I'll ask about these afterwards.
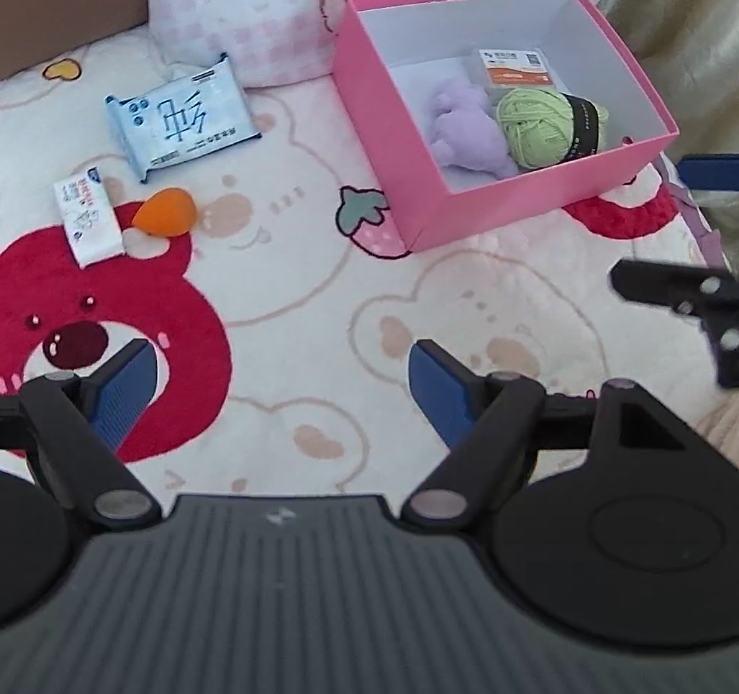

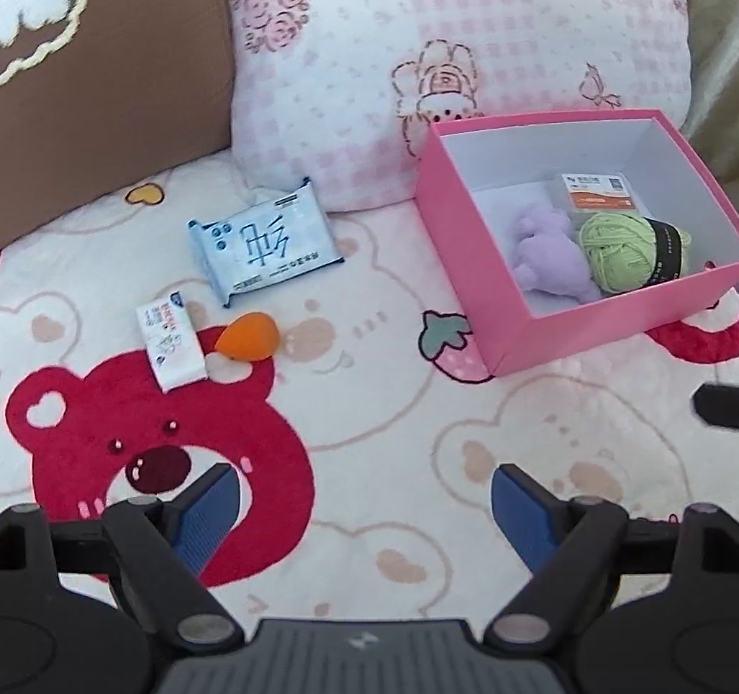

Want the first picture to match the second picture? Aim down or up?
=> up
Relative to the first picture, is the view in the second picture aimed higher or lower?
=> higher
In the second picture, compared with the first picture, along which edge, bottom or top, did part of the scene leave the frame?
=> bottom
